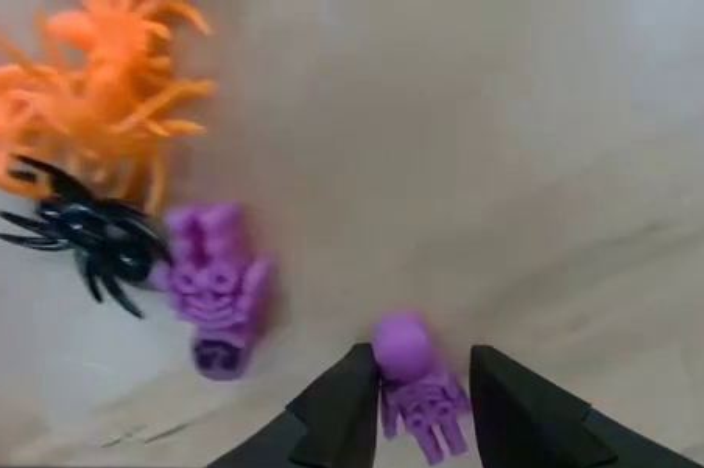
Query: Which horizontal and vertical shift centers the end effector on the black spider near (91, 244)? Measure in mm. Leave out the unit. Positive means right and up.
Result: [-62, +31]
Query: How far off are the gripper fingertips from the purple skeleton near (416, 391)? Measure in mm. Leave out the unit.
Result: 10
